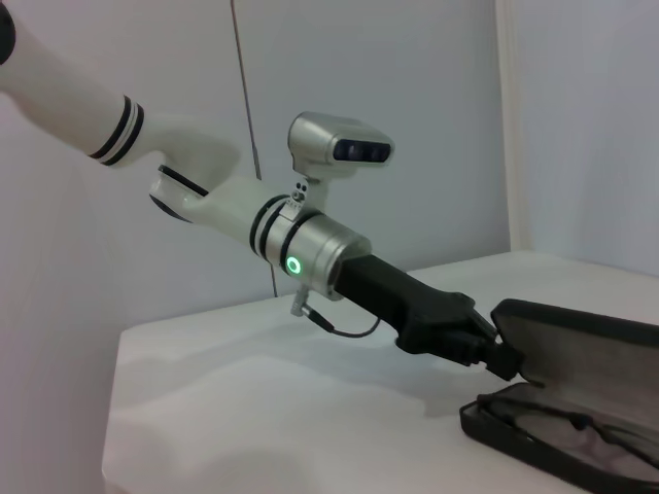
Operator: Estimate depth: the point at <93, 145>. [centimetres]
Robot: 48.5 cm.
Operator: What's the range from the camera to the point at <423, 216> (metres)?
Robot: 0.903 m.
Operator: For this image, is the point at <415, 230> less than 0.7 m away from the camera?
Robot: No.
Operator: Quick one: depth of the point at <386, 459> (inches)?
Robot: 16.3 in.
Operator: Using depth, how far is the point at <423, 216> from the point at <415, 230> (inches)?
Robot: 0.9 in.
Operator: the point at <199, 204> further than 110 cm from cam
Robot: No.
